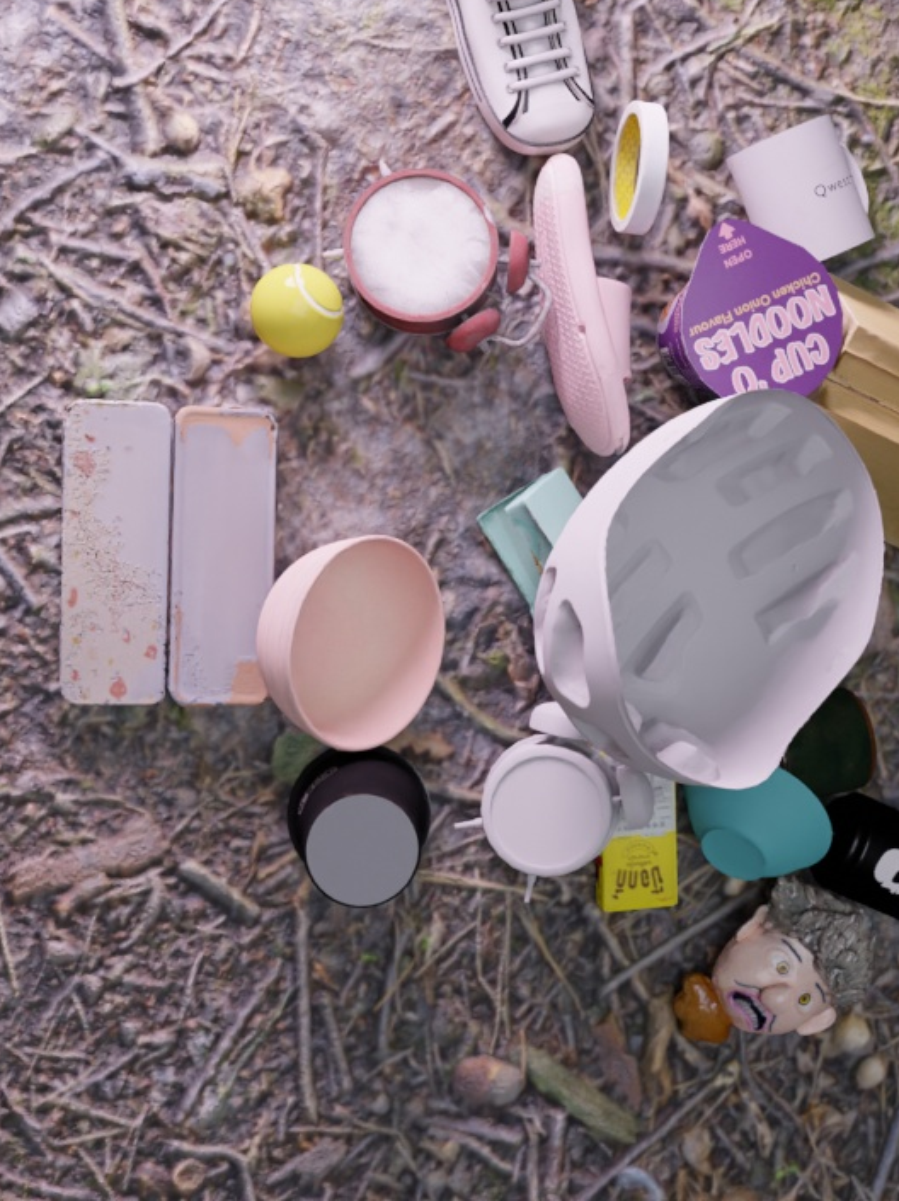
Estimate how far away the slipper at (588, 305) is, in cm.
114.0
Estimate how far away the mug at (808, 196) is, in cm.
119.6
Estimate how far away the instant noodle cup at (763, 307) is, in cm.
115.6
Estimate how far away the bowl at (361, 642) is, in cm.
110.9
